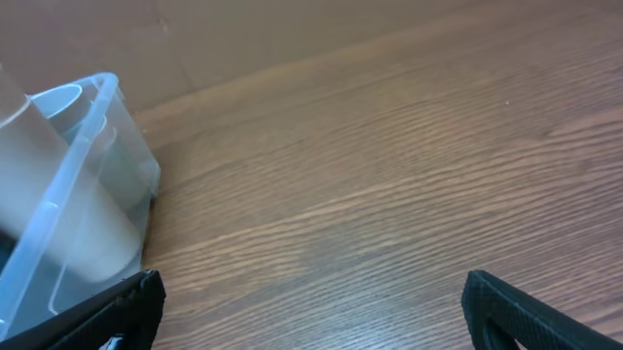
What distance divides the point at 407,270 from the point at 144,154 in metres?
0.348

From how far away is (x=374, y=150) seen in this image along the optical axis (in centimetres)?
37.6

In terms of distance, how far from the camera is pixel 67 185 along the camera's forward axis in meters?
0.234

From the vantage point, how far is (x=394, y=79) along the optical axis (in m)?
0.475

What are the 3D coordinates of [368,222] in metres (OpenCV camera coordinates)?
(0.058, 0.047, 0.306)

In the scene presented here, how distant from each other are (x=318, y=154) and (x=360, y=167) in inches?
2.37

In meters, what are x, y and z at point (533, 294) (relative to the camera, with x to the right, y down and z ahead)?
(0.164, 0.088, 0.228)

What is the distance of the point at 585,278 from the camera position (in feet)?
0.746

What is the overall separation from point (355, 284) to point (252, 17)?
1.596 feet

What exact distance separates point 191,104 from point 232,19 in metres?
0.165

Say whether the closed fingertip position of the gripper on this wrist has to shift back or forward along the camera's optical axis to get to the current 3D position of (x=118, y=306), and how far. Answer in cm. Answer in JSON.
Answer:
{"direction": "back", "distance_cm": 2.0}

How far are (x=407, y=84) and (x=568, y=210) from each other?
26.3cm

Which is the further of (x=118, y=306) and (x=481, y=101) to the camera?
(x=481, y=101)

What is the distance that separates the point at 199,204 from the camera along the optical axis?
379mm

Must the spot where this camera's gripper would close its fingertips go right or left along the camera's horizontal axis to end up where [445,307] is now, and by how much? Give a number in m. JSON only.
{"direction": "right", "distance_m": 0.103}

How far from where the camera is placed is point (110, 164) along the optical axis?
319 millimetres

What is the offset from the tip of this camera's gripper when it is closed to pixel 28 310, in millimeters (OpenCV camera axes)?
(-164, 46, 89)

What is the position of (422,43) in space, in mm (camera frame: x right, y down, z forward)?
(196, -224, 538)

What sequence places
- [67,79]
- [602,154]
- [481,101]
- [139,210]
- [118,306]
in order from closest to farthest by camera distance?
[118,306] → [602,154] → [139,210] → [481,101] → [67,79]

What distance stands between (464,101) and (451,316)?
0.914 ft

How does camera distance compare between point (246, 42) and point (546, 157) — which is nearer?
point (546, 157)

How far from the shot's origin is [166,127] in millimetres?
531

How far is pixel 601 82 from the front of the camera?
0.369m

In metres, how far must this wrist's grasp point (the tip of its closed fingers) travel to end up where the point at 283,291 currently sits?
0.193

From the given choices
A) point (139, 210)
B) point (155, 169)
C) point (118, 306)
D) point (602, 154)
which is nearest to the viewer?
point (118, 306)

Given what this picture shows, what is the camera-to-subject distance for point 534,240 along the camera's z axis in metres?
0.255
